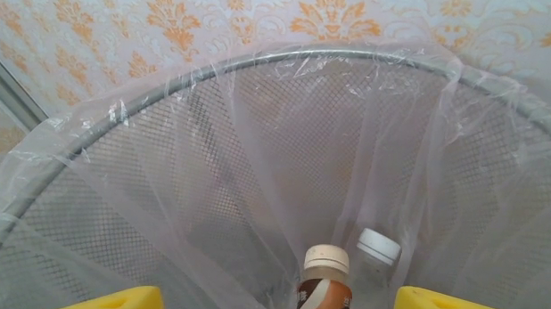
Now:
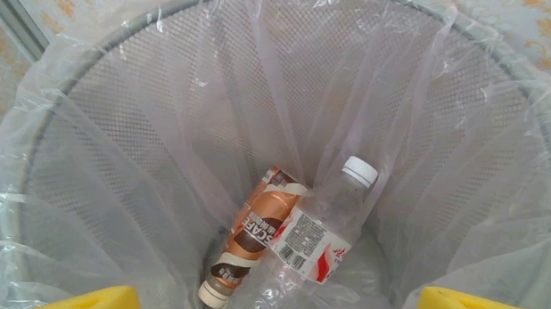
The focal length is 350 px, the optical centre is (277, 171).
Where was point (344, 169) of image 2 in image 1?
[359, 245]
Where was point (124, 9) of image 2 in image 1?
[85, 110]
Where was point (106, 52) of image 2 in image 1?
[66, 159]
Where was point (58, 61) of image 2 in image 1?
[9, 179]
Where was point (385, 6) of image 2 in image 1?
[376, 67]
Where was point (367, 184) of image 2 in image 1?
[390, 261]
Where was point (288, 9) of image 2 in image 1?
[269, 82]
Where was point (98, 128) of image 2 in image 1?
[61, 245]
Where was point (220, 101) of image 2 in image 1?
[209, 187]
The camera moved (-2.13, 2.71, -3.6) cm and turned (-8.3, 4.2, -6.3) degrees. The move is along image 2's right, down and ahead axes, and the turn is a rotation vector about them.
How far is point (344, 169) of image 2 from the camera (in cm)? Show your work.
In image 1: (359, 245)
Lens distortion: small
Without the rotation = (359, 245) rotated by (8.3, -4.2, 6.3) degrees = (325, 200)
Shift in y = 200 - 169 = 31 px
Pixels from centre = 200 - 171 = 29 px
Depth = (focal length * move down - pixels from centre * move ahead) / shift = (350 * 2.71 - 29 * (-3.6)) / 31 = (948.5 - (-104.4)) / 31 = 1052.9 / 31 = 34.0 cm
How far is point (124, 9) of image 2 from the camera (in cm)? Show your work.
In image 1: (85, 110)
Lens distortion: small
Without the rotation = (85, 110) rotated by (8.3, -4.2, 6.3) degrees = (53, 28)
Shift in x = 53 - 124 = -71 px
Pixels from centre = 53 - 277 = -224 px
Depth = (focal length * move right - pixels from centre * move ahead) / shift = (350 * (-2.13) - (-224) * (-3.6)) / (-71) = (-745.5 - 806.4) / (-71) = -1551.9 / (-71) = 21.9 cm
